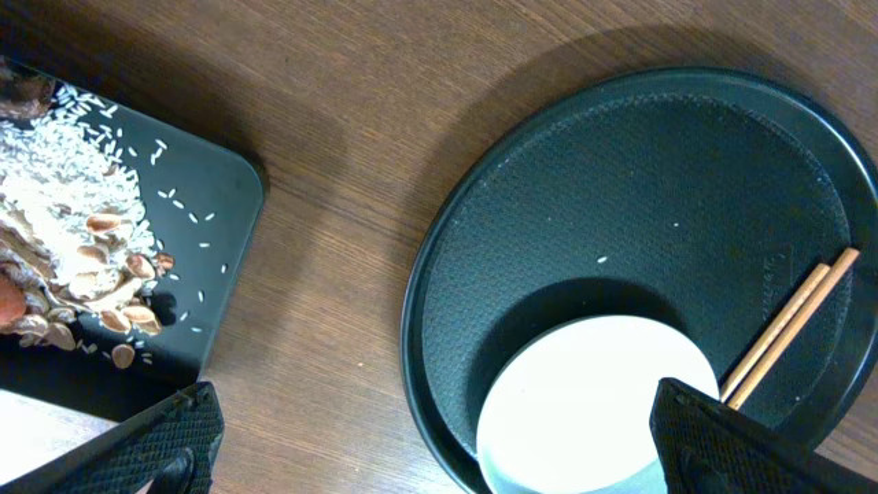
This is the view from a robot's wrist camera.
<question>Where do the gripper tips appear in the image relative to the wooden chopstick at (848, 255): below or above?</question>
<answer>below</answer>
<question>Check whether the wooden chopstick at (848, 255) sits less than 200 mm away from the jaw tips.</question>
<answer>no</answer>
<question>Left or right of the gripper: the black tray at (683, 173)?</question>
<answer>right</answer>
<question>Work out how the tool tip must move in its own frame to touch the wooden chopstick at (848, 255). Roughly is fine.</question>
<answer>right 31 cm, down 8 cm, forward 22 cm</answer>
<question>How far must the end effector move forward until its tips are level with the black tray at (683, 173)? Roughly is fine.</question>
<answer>23 cm</answer>
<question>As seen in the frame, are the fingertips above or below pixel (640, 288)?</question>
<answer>below</answer>
